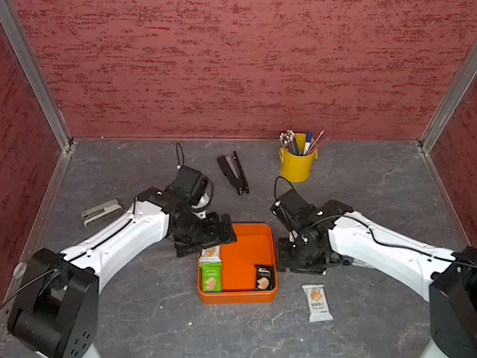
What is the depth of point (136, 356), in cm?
82.0
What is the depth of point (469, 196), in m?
1.068
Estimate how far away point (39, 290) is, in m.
0.464
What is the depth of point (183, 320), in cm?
87.2
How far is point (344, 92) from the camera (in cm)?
112.5
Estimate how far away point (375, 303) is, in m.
0.902
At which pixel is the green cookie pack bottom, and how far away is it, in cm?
(211, 272), 91.2 cm
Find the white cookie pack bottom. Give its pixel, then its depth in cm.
(320, 310), 87.6 cm
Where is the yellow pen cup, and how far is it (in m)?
(295, 168), 1.113 m
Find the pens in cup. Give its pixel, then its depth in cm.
(304, 142), 109.6 cm
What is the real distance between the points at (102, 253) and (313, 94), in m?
0.826
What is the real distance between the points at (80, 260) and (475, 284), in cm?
52.5
